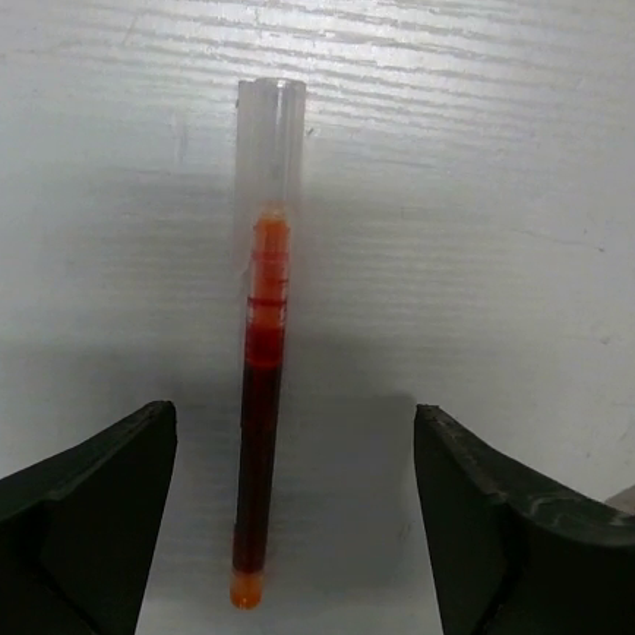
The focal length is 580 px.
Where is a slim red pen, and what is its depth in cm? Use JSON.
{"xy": [269, 138], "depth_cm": 13.3}
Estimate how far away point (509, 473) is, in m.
0.095
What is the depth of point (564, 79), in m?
0.132
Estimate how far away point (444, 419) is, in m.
0.130
